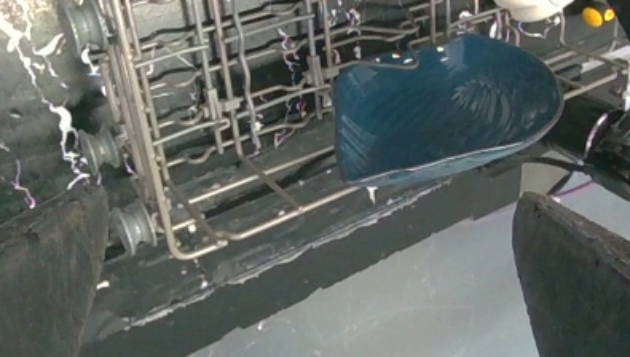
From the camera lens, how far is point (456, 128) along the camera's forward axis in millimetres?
474

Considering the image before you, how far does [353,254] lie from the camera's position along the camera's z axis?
635 millimetres

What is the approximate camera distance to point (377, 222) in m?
0.632

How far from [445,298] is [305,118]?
30.3cm

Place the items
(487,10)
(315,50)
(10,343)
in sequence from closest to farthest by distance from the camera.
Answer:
(10,343) → (315,50) → (487,10)

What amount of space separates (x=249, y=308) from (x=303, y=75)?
0.208 metres

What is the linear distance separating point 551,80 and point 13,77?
1.207 feet

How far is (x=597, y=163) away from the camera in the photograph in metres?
0.629

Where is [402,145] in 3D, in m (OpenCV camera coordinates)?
(0.058, -0.022, 0.457)

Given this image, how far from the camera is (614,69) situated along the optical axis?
70.6cm

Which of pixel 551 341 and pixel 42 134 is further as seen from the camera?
pixel 42 134

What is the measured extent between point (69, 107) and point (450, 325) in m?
0.491

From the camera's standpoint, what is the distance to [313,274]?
619 millimetres

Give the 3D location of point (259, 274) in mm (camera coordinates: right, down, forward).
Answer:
(-46, 79, 586)

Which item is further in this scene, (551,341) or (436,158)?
(436,158)

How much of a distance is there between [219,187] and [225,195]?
0.58 inches

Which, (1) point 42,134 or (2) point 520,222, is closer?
(2) point 520,222

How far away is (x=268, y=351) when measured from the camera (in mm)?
633

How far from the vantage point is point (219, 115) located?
48.4 cm

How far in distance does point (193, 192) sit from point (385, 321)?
0.275m

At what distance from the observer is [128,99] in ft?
1.248

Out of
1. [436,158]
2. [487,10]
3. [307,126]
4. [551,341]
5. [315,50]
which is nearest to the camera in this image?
[551,341]

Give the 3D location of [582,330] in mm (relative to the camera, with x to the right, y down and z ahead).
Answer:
(43, 24, 112)
